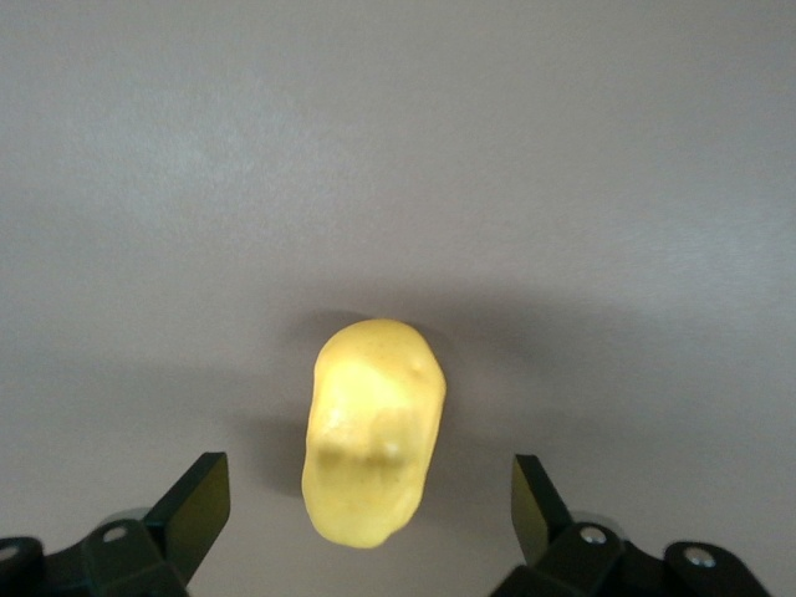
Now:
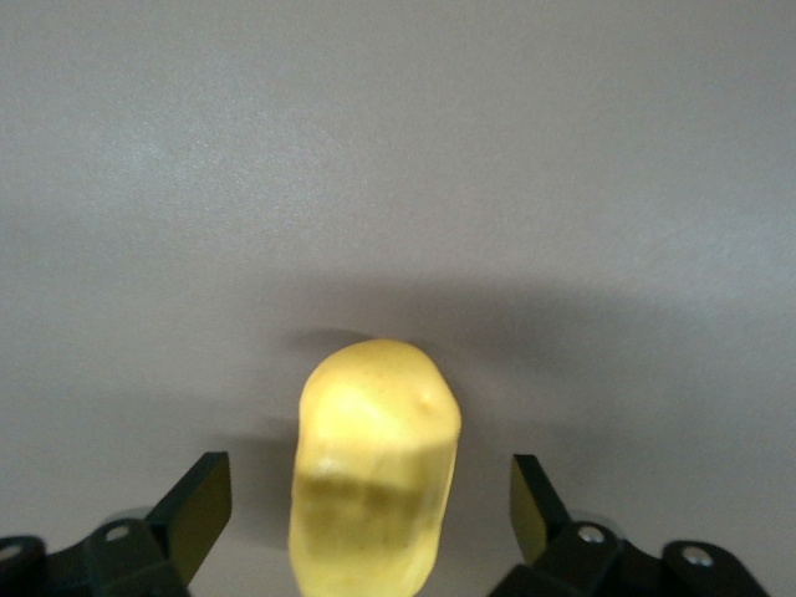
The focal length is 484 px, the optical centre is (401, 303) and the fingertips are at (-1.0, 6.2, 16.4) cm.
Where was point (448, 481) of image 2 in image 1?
[434, 437]
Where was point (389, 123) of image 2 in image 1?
[395, 139]
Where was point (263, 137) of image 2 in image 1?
[289, 148]
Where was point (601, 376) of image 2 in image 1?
[586, 373]
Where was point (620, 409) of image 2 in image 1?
[602, 403]
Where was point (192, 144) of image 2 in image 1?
[229, 152]
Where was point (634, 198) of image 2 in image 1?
[622, 211]
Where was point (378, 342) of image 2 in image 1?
[380, 321]
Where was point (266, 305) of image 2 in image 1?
[285, 289]
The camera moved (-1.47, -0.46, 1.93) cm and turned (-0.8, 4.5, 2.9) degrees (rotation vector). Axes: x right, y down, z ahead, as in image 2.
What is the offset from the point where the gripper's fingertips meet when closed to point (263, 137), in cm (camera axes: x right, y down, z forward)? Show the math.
In image 1: (289, 148)
Lens distortion: small
With the camera's turn undone = (289, 148) rotated by (0.8, -4.5, -2.9) degrees = (239, 144)
Disparity in x = 239 − 263 = -24 px
Pixels from centre = 239 − 401 = -162 px
Depth = (focal length × move right − pixels from centre × move ahead) / disparity = (484 × (-1.47) − (-162) × 1.93) / (-24) = (-711.48 − (-312.66)) / (-24) = -398.82 / (-24) = 16.6 cm
Right of the camera = (x − centre x) × depth / focal length = (263 − 401) × 16.6 / 484 = -4.7 cm
Down from the camera = (y − centre y) × depth / focal length = (137 − 303) × 16.6 / 484 = -5.7 cm
Offset = (right, down, depth) − fingertips = (-4.7, -5.7, 16.6) − (-1.0, 6.2, 16.4) = (-3.7, -11.9, 0.2) cm
Between the fingers? no
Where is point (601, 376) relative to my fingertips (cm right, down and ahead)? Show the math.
In image 1: (586, 373)
Lens distortion: small
With the camera's turn undone = (586, 373) rotated by (0.8, -4.5, -2.9) degrees = (546, 356)
Disparity in x = 546 − 601 = -55 px
Pixels from centre = 546 − 401 = 145 px
Depth = (focal length × move right − pixels from centre × move ahead) / disparity = (484 × (-1.47) − 145 × 1.93) / (-55) = (-711.48 − 279.85) / (-55) = -991.33 / (-55) = 18.0 cm
Right of the camera = (x − centre x) × depth / focal length = (601 − 401) × 18.0 / 484 = 7.4 cm
Down from the camera = (y − centre y) × depth / focal length = (376 − 303) × 18.0 / 484 = 2.7 cm
Offset = (right, down, depth) − fingertips = (7.4, 2.7, 18.0) − (-1.0, 6.2, 16.4) = (8.4, -3.5, 1.6) cm
Between the fingers? no
